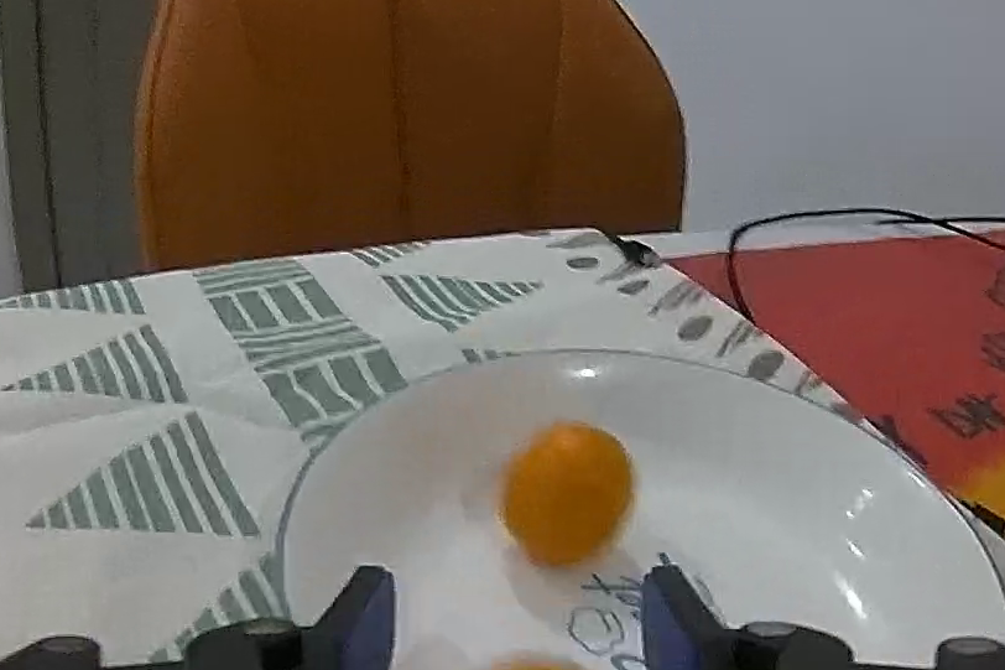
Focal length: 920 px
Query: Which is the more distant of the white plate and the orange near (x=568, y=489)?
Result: the white plate
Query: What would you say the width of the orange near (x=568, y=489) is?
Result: 41 millimeters
